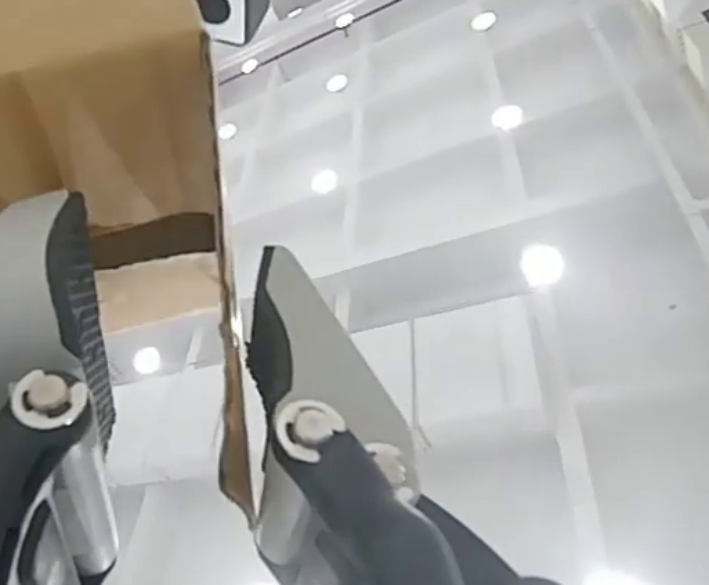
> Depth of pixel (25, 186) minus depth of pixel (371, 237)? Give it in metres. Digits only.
-7.05
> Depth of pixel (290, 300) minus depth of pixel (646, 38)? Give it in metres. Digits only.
-7.34
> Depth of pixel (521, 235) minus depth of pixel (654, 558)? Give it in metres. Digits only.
1.64
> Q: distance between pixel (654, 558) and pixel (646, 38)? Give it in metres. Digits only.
5.08
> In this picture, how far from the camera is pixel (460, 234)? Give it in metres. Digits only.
6.81
